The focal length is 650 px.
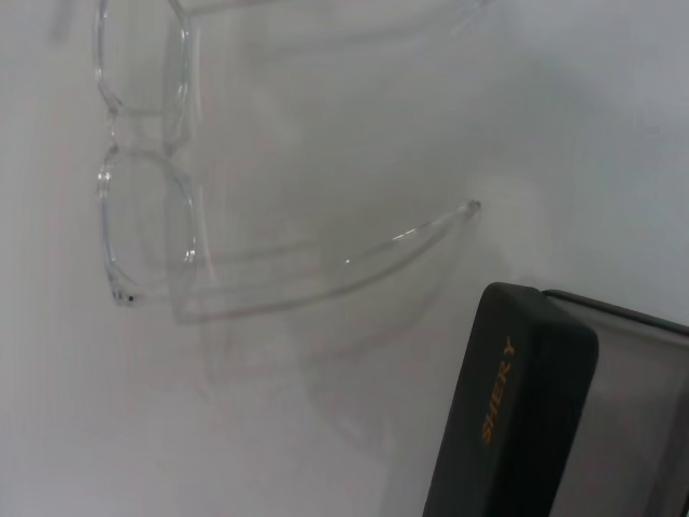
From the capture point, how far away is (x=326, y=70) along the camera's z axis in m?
0.28

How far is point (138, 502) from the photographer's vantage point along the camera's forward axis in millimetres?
332

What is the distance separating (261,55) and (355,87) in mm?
49

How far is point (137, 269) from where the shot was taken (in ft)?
1.07

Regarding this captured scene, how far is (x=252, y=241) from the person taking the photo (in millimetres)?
296

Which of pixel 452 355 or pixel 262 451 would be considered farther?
pixel 262 451

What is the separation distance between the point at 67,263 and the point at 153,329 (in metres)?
0.07

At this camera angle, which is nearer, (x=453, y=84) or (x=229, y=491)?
(x=453, y=84)

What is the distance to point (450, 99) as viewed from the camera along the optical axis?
25.4 cm

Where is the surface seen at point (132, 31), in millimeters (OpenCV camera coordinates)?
(-99, -112, 321)

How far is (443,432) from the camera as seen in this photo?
26.1 cm

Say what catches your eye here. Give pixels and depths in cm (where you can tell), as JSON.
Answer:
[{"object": "lid", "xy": [517, 409], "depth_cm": 17.3}, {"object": "clear glasses", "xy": [145, 215]}]

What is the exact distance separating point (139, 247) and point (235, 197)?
0.06 metres

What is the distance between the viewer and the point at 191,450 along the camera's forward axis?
0.32 m

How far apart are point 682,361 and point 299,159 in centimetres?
16.5

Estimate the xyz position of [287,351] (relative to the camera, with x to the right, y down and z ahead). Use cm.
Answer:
(-2.2, 4.0, 29.1)

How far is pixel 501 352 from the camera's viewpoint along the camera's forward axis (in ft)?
0.63

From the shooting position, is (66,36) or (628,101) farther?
(66,36)
